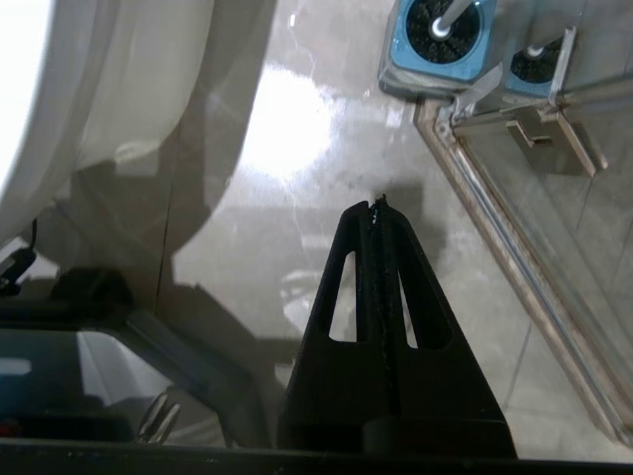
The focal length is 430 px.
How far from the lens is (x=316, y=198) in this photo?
2.029 feet

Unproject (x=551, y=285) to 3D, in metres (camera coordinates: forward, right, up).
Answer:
(0.576, 0.326, -0.067)

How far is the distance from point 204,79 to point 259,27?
101 mm

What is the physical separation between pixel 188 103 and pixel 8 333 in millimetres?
346

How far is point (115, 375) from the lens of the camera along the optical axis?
432 millimetres

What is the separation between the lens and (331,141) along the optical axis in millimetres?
606

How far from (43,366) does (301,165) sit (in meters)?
0.388

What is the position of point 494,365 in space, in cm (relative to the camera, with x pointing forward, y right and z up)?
(65.5, 27.9, -20.1)

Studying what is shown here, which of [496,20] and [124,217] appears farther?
[124,217]

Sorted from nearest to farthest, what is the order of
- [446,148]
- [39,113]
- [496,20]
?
1. [39,113]
2. [496,20]
3. [446,148]

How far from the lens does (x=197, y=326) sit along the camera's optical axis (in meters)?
0.665

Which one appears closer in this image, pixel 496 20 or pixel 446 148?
pixel 496 20

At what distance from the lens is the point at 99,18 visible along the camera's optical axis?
253mm

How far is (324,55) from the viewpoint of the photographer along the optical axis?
574 millimetres

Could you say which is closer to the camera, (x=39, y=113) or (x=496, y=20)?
(x=39, y=113)

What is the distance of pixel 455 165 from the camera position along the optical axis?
0.567 m

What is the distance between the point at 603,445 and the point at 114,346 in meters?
0.747

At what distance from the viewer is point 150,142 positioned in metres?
0.580

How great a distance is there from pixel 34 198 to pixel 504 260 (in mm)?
547

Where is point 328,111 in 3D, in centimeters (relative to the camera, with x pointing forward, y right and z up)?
(59.4, 1.6, 17.8)

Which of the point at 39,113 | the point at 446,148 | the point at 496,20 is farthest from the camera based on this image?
the point at 446,148

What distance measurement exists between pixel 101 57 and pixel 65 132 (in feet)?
0.181

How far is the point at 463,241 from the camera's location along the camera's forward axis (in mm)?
621
